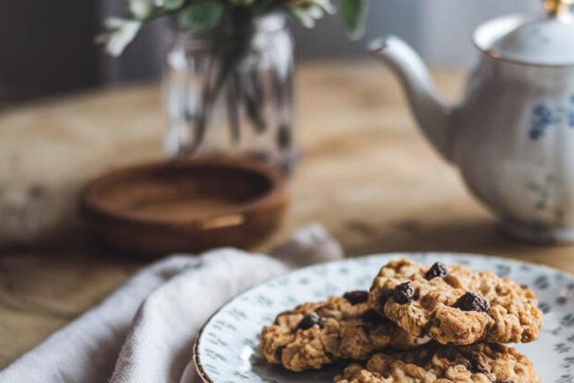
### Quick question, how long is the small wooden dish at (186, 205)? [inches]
4.7 in

